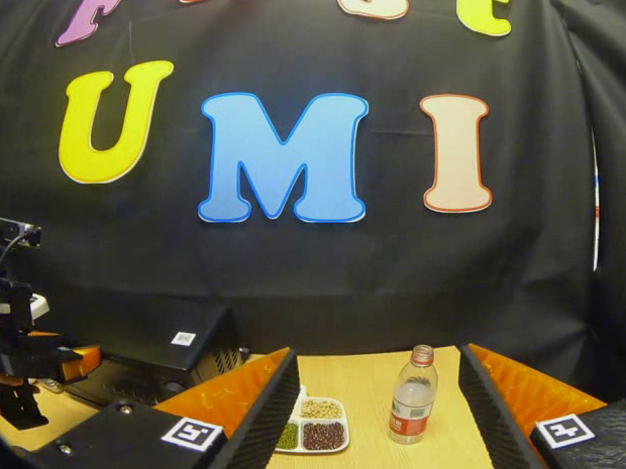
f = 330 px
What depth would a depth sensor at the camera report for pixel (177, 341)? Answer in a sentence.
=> The camera is 0.430 meters from pixel (177, 341).
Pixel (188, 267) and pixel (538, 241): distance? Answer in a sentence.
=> It's about 0.778 meters.
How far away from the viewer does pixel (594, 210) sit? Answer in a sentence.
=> The camera is 0.539 meters from pixel (594, 210).
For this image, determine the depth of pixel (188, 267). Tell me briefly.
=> 0.638 meters or so.
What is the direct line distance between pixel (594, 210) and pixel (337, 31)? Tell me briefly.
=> Roughly 0.755 meters in a straight line.
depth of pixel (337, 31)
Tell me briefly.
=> Close to 0.558 meters.
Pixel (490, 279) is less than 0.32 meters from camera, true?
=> no
